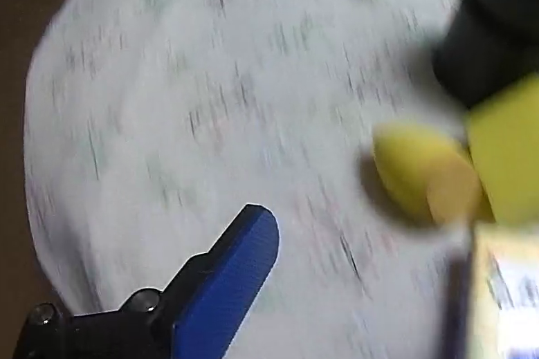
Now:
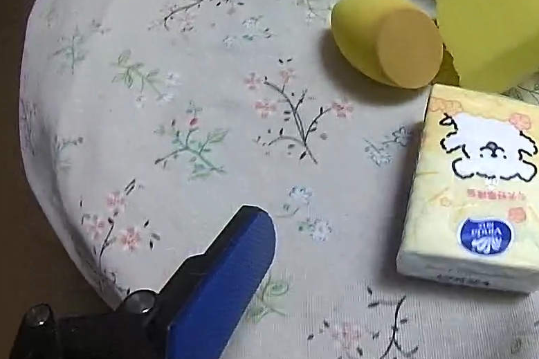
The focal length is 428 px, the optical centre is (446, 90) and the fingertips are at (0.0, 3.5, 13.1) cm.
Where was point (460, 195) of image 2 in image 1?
[506, 332]
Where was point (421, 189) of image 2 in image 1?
[476, 330]
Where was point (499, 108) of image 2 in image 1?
[532, 249]
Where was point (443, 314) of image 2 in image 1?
out of view
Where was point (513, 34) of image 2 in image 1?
out of view
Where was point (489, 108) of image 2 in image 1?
[524, 250]
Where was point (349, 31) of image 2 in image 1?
[396, 170]
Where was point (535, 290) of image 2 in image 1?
out of view
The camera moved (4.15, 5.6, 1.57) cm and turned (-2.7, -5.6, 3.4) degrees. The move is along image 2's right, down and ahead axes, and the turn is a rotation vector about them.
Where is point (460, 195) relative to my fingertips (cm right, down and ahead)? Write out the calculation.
Match in image 1: (506, 332)
Lens distortion: too large to triangulate
Depth by eye: about 14.1 cm
Right of the camera = (x - centre x) * depth / focal length = (460 - 446) * 14.1 / 428 = 0.5 cm
Down from the camera = (y - centre y) * depth / focal length = (195 - 90) * 14.1 / 428 = 3.5 cm
Offset = (right, down, depth) - fingertips = (0.5, 3.5, 14.1) - (0.0, 3.5, 13.1) = (0.5, 0.0, 1.0) cm
Between the fingers? maybe
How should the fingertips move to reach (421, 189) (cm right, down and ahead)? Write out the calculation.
Match in image 1: (476, 330)
Lens distortion: too large to triangulate
Depth by eye: about 14.1 cm
Right of the camera = (x - centre x) * depth / focal length = (421 - 446) * 14.1 / 428 = -0.8 cm
Down from the camera = (y - centre y) * depth / focal length = (189 - 90) * 14.1 / 428 = 3.3 cm
Offset = (right, down, depth) - fingertips = (-0.8, 3.3, 14.1) - (0.0, 3.5, 13.1) = (-0.8, -0.2, 1.0) cm
Between the fingers? maybe
